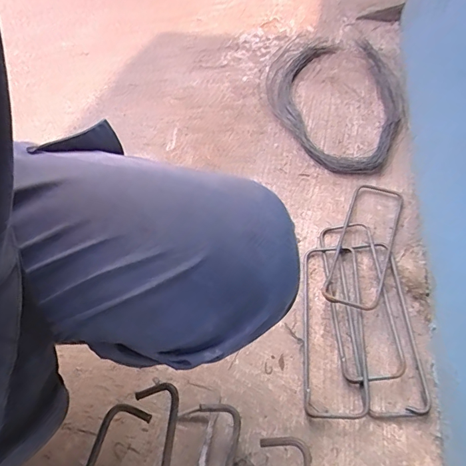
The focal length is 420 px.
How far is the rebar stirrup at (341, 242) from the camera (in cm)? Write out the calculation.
Endpoints: (385, 188), (347, 306)
Physical span ≈ 18.1 cm
Apparent span = sqrt((385 - 347)^2 + (306 - 188)^2) = 124 px
Distance = focal length * physical span / apparent span = 420 * 18.1 / 124 = 61.3 cm
